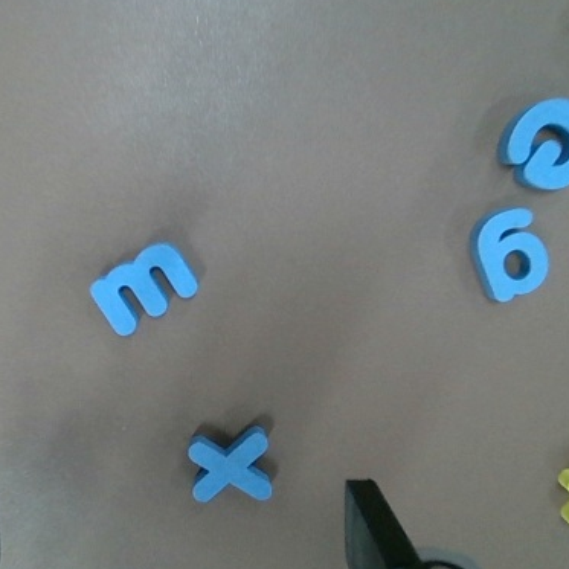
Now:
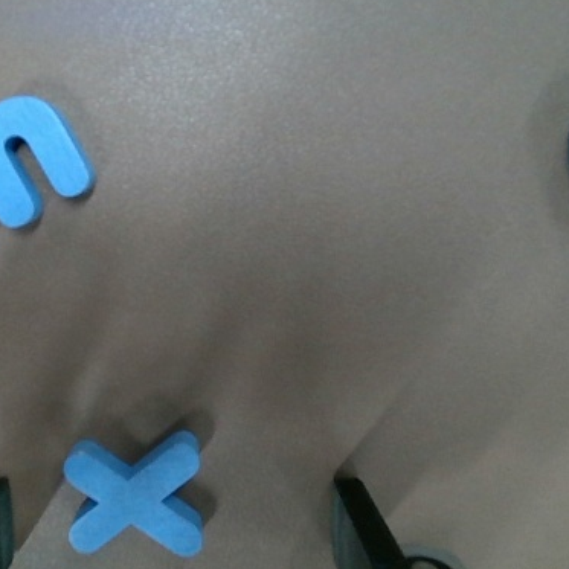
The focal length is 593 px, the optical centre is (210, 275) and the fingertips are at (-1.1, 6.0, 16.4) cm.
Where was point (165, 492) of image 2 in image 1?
[248, 462]
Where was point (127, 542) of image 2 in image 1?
[227, 493]
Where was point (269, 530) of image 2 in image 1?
[311, 481]
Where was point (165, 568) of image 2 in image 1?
[250, 508]
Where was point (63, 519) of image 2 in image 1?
[188, 483]
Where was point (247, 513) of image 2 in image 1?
[297, 472]
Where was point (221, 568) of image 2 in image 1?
[283, 506]
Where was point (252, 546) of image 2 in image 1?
[301, 492]
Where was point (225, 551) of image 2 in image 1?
[285, 495]
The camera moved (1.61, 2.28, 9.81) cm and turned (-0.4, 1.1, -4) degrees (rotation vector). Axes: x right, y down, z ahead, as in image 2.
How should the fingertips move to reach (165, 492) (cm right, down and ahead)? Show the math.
In image 1: (248, 462)
Lens distortion: small
With the camera's turn undone = (248, 462) rotated by (0.4, -1.1, 4) degrees = (224, 459)
Parallax in x = 224 − 165 = 59 px
Pixels from centre = 224 − 210 = 14 px
Depth = (focal length × move right − pixels from centre × move ahead) / parallax = (593 × 1.61 − 14 × 9.81) / 59 = (954.73 − 137.34) / 59 = 817.39 / 59 = 13.9 cm
Right of the camera = (x − centre x) × depth / focal length = (165 − 210) × 13.9 / 593 = -1.1 cm
Down from the camera = (y − centre y) × depth / focal length = (492 − 275) × 13.9 / 593 = 5.1 cm
From the fingertips = (right, down, depth) − fingertips = (-1.1, 5.1, 13.9) − (-1.1, 6.0, 16.4) = (0.0, -0.9, -2.5) cm
Between the fingers? maybe
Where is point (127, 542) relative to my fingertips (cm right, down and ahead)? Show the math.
In image 1: (227, 493)
Lens distortion: small
With the camera's turn undone = (227, 493) rotated by (0.4, -1.1, 4) degrees = (201, 489)
Parallax in x = 201 − 127 = 74 px
Pixels from centre = 201 − 210 = -9 px
Depth = (focal length × move right − pixels from centre × move ahead) / parallax = (593 × 1.61 − (-9) × 9.81) / 74 = (954.73 − (-88.29)) / 74 = 1043.02 / 74 = 14.1 cm
Right of the camera = (x − centre x) × depth / focal length = (127 − 210) × 14.1 / 593 = -2.0 cm
Down from the camera = (y − centre y) × depth / focal length = (542 − 275) × 14.1 / 593 = 6.3 cm
From the fingertips = (right, down, depth) − fingertips = (-2.0, 6.3, 14.1) − (-1.1, 6.0, 16.4) = (-0.9, 0.3, -2.3) cm
Between the fingers? yes
